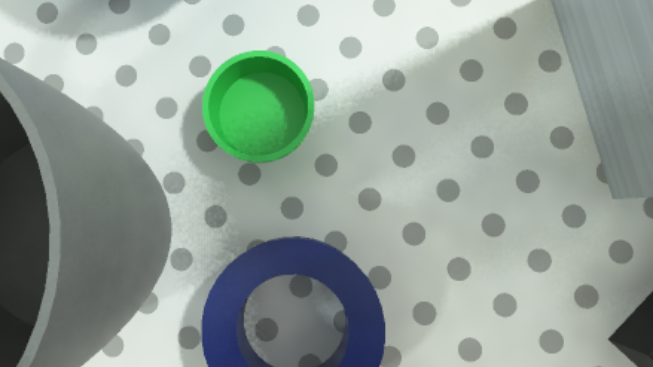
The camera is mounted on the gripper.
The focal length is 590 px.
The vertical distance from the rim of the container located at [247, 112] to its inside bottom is 15 mm.
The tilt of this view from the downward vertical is 4 degrees.
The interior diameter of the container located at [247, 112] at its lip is 30 mm.
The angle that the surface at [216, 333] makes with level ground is 0 degrees.
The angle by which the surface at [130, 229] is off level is 88 degrees.
